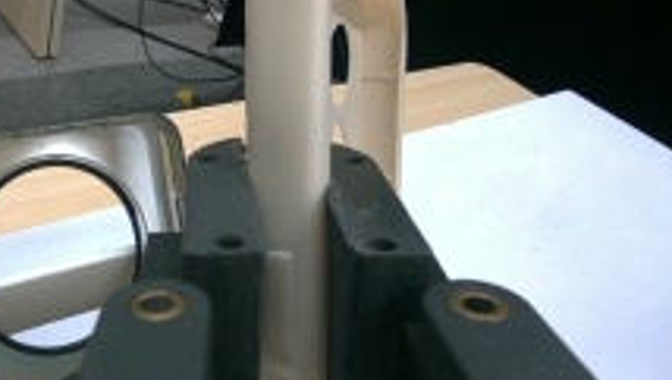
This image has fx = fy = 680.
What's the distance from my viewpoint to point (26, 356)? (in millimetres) The camera is 172mm from point (26, 356).
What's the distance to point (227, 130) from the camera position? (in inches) 19in, roughly.
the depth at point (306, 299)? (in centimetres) I'd estimate 9cm.
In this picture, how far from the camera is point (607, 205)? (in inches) About 21in.
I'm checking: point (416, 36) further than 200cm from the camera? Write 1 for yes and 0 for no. 0
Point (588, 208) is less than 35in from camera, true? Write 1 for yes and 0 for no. 1
